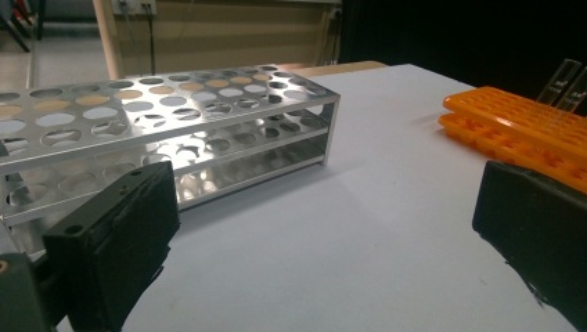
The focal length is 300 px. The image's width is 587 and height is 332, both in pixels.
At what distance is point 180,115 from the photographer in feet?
0.666

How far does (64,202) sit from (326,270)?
160 millimetres

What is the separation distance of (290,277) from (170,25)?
1.532m

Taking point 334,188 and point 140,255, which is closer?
point 140,255

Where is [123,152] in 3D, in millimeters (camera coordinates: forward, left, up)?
(183, 104, 8)

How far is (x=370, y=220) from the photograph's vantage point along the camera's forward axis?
0.798 ft

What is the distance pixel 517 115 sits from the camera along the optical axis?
1.147ft

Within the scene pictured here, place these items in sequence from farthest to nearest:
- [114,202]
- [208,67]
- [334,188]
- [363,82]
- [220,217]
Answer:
[208,67] > [363,82] > [334,188] > [220,217] > [114,202]

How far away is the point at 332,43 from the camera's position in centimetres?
191.9

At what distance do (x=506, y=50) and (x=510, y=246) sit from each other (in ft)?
4.101

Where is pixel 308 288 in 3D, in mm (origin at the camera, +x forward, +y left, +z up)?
(186, -9, -76)

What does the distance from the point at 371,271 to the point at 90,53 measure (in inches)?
131.33

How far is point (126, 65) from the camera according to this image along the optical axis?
1.398 meters

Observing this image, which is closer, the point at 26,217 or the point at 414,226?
the point at 26,217

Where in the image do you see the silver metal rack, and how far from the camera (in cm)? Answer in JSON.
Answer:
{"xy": [158, 132], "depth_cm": 18.3}

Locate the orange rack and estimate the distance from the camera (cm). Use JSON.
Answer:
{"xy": [514, 125], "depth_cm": 32.7}

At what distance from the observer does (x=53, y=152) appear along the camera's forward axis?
155mm

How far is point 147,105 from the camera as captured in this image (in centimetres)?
20.9

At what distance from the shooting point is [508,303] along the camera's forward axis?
19.2 centimetres
